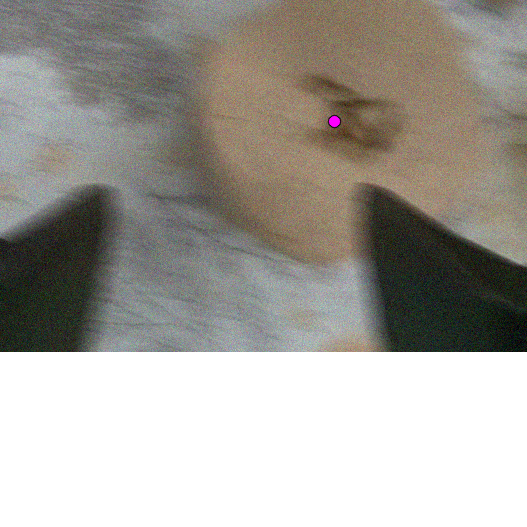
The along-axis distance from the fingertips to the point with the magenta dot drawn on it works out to 5.7cm.
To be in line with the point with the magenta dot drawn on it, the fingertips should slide 3.6cm right.
